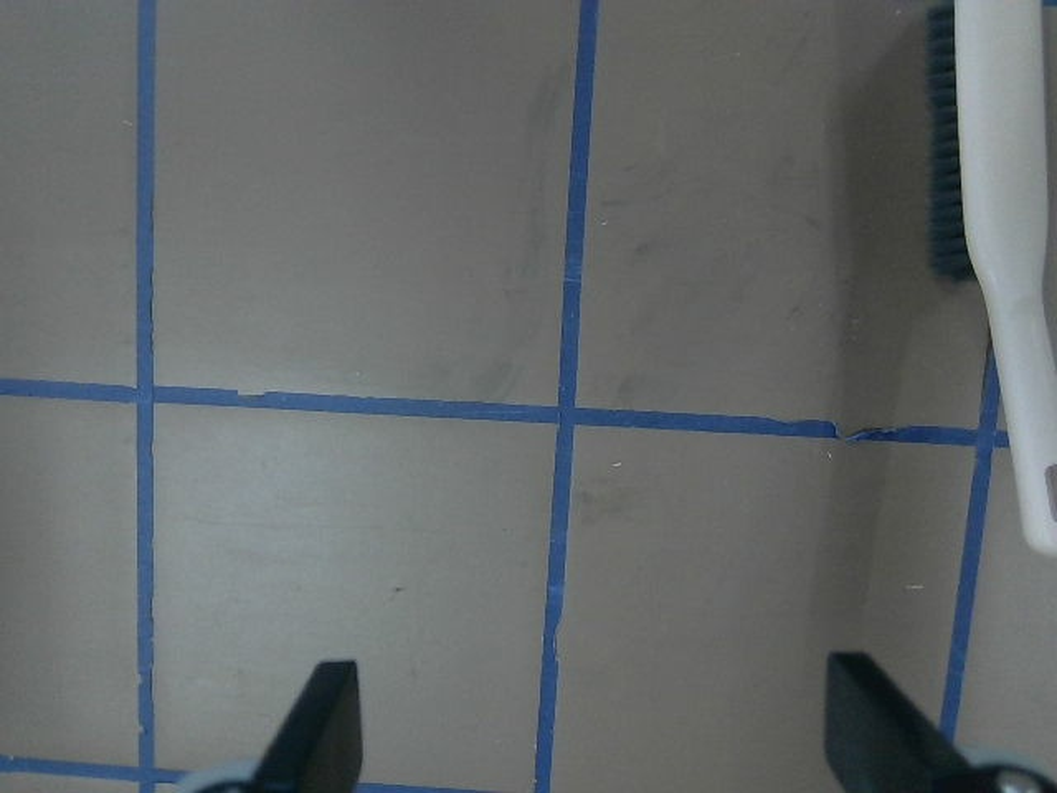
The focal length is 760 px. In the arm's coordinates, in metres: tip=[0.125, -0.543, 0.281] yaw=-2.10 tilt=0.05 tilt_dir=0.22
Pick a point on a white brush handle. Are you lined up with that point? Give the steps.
White brush handle: at (996, 32)
Spot straight below the gripper: (571, 469)
Offset right in the picture ≈ 0.201 m
Offset up in the picture ≈ 0.214 m
Picture right, in the arm's axes = (cos(yaw), sin(yaw)) = (cos(-2.10), sin(-2.10)) = (-0.505, -0.863)
Picture up, in the arm's axes = (-sin(yaw), cos(yaw)) = (0.863, -0.505)
Move = offset right × picture right + offset up × picture up = 0.201 × (-0.505, -0.863) + 0.214 × (0.863, -0.505) = (0.083, -0.282) m
Target = tip + move = (0.125, -0.543) + (0.083, -0.282) = (0.208, -0.825) m
Length of the move = √(0.083² + (-0.282)²) = 0.294 m
Lined up (within 0.02 m)? 0.294 ≥ 0.02, so no
